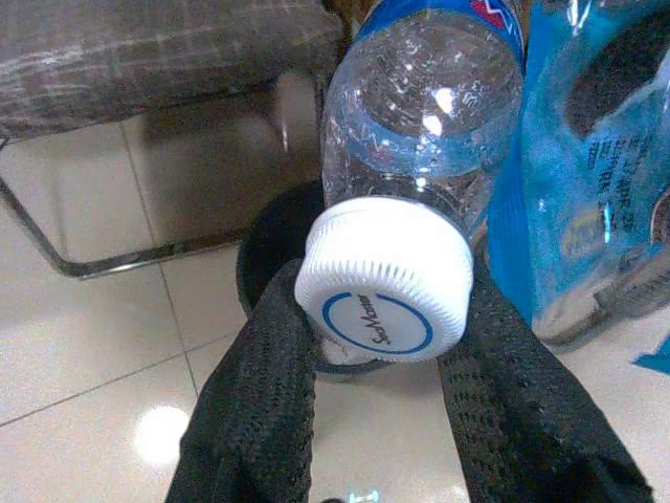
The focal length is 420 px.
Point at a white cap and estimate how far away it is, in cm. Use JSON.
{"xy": [384, 282], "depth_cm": 6.2}
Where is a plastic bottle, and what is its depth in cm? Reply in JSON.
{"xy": [424, 94], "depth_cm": 8.9}
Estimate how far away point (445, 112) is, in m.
0.088
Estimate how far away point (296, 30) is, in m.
0.439
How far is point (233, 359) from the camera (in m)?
0.067
